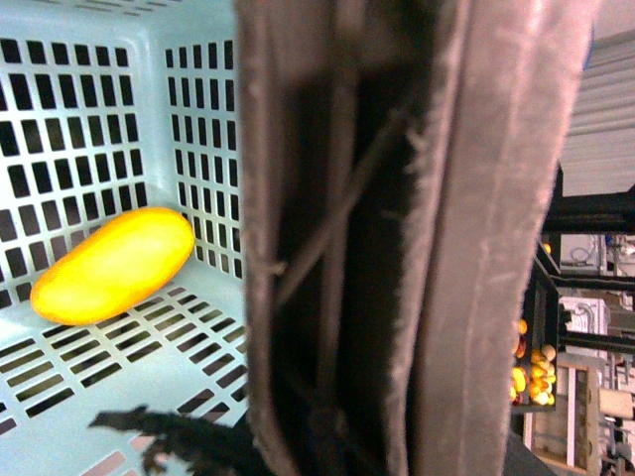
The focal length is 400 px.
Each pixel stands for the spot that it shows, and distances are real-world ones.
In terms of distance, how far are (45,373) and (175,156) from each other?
6.77 inches

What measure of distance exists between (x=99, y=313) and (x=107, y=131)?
0.126 metres

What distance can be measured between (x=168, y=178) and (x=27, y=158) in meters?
0.093

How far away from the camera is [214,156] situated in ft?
0.929

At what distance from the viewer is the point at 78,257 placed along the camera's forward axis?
0.253m

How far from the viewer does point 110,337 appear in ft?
0.855

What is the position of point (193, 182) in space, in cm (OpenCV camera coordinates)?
(-9.3, -4.6, 29.8)

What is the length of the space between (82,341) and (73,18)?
0.204 meters

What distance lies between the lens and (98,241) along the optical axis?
10.17 inches

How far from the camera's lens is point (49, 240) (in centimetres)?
26.8

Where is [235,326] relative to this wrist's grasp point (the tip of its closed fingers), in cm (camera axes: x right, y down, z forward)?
(-6.5, 3.6, 17.1)

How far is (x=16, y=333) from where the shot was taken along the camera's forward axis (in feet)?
0.856

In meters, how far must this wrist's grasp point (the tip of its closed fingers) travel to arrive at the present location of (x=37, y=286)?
0.238

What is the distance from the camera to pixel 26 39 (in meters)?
0.231

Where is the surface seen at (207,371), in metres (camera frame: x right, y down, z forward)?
(-0.066, 0.077, 0.238)

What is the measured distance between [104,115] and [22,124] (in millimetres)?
49

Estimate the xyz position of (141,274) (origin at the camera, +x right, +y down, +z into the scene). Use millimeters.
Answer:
(-120, 21, 269)

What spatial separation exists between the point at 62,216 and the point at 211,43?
0.156 metres

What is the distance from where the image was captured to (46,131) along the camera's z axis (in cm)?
25.0

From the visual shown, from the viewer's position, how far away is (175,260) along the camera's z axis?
0.930ft
